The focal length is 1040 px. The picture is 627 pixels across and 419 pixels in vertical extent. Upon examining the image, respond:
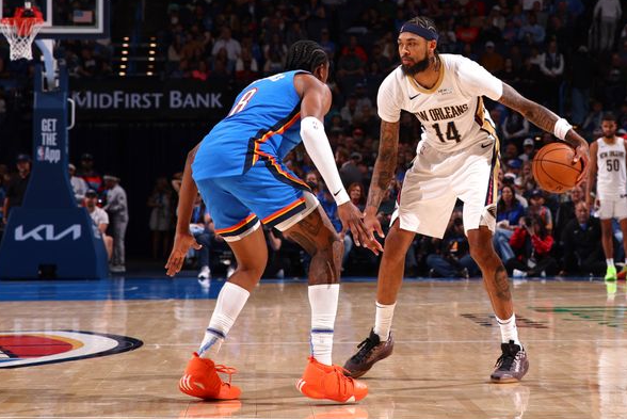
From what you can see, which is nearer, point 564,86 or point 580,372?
point 580,372

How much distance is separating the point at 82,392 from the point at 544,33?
1653 centimetres

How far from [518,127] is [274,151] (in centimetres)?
1330

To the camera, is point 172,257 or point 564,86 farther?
point 564,86

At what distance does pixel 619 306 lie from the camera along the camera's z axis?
981 cm

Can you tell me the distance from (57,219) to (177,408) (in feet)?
31.2

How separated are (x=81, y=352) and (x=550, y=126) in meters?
3.35

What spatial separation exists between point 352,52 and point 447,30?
7.11 ft

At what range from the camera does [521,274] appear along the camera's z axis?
14.7 meters

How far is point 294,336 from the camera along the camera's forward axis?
25.3ft

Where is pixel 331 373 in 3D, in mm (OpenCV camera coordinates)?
(85, 786, 4999)

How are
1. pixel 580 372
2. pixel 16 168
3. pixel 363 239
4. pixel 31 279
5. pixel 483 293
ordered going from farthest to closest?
pixel 16 168 > pixel 31 279 > pixel 483 293 > pixel 580 372 > pixel 363 239

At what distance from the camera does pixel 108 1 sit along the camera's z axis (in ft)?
44.1

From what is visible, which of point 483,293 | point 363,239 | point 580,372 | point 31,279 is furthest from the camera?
point 31,279

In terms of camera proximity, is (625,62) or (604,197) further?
(625,62)

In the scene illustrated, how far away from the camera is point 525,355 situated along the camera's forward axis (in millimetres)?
5730

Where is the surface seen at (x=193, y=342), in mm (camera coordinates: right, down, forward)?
(-844, 939, 7390)

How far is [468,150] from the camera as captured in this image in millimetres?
6012

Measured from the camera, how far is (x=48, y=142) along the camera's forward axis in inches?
551

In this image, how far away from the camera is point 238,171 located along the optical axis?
5.13 metres

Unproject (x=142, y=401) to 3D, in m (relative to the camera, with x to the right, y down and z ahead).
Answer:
(-0.83, 0.93, 5.10)

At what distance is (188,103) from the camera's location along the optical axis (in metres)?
17.9

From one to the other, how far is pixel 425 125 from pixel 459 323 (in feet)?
9.53
